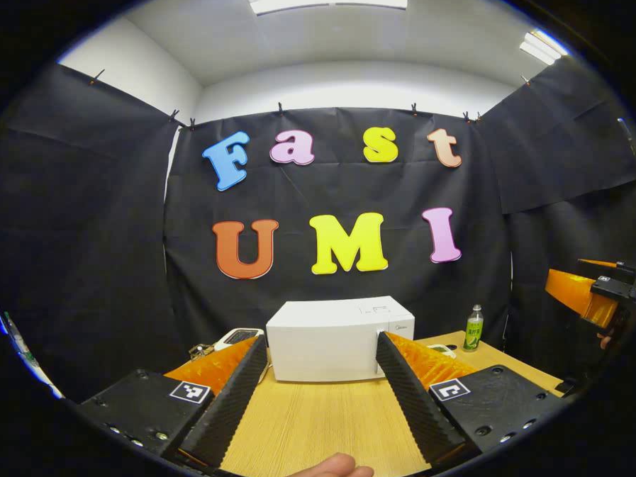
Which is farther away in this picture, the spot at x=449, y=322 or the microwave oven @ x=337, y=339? spot at x=449, y=322
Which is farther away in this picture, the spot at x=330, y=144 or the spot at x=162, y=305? spot at x=330, y=144
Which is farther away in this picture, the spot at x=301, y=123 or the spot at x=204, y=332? spot at x=301, y=123
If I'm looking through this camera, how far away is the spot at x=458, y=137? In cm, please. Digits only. 98.7
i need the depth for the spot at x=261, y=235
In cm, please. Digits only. 96.7
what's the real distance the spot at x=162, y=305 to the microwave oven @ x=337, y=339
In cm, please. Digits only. 79.2
